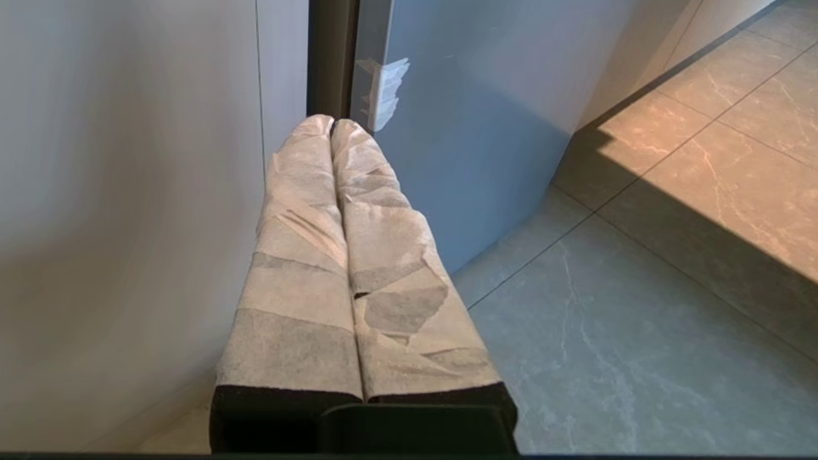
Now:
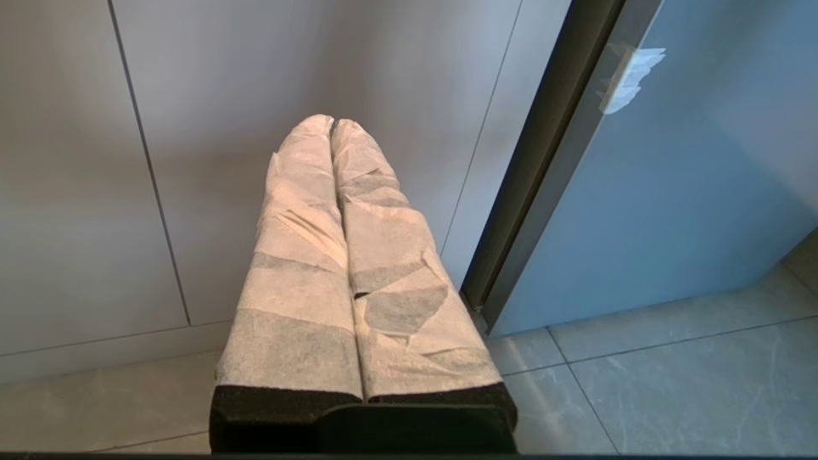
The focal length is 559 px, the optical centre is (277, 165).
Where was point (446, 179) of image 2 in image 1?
[248, 230]
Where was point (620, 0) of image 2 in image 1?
[353, 18]
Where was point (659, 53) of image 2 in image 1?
[404, 63]
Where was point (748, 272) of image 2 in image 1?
[530, 204]
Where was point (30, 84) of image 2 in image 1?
out of view
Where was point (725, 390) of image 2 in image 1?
[543, 316]
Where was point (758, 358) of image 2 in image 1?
[557, 275]
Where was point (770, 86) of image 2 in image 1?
[501, 59]
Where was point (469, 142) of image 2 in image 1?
[258, 188]
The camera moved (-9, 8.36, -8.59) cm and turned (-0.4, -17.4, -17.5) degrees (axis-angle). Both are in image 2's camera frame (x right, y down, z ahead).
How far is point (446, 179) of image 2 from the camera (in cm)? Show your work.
In image 1: (248, 230)
Lens distortion: small
Without the rotation = (248, 230) rotated by (0.4, 17.4, 17.5) degrees = (400, 242)
Disparity in y = 242 - 179 = 63 px
Pixels from centre = 242 - 165 = 77 px
Depth = (focal length * move down - pixels from centre * move ahead) / disparity = (559 * 8.36 - 77 * (-8.59)) / 63 = (4673.24 - (-661.43)) / 63 = 5334.67 / 63 = 84.7 cm
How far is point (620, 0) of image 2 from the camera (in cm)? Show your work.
In image 1: (353, 18)
Lens distortion: small
Without the rotation = (353, 18) rotated by (0.4, 17.4, 17.5) degrees = (585, 59)
Disparity in y = 59 - 0 = 59 px
Pixels from centre = 59 - 165 = -106 px
Depth = (focal length * move down - pixels from centre * move ahead) / disparity = (559 * 8.36 - (-106) * (-8.59)) / 59 = (4673.24 - 910.54) / 59 = 3762.7 / 59 = 63.8 cm
